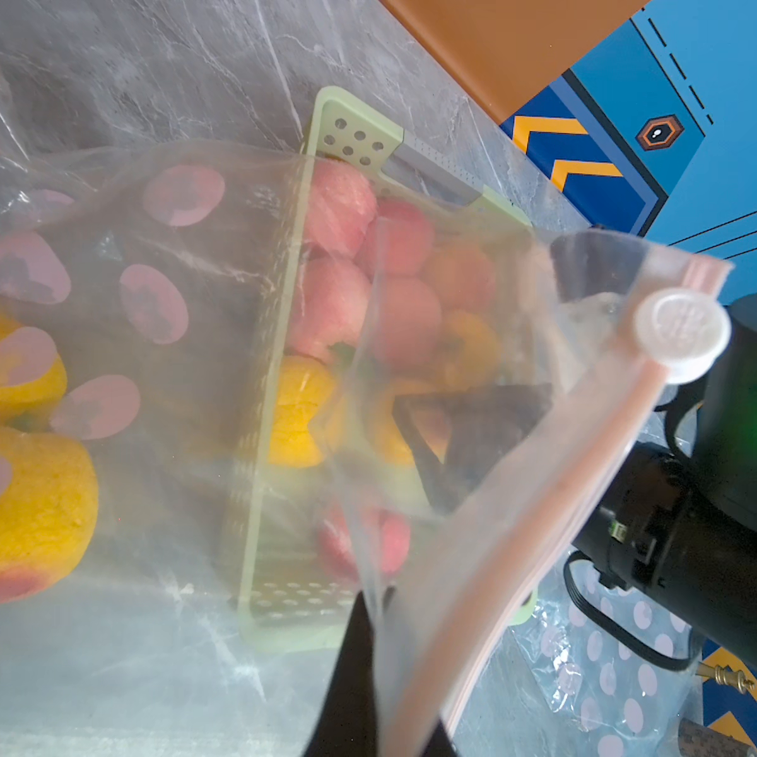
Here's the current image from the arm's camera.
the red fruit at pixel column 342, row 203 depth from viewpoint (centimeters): 28
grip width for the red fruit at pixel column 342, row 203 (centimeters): 5
